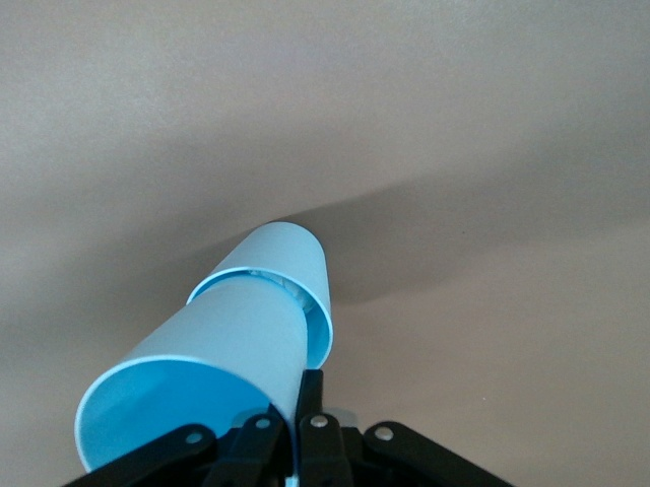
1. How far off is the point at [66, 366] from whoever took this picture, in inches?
around 12.7in
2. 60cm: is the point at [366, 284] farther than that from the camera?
no
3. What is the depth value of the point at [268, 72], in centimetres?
around 22.6cm
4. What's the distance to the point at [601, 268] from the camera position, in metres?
around 0.262m
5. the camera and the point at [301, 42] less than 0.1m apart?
no
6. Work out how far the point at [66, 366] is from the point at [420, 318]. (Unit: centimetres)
around 29.1cm
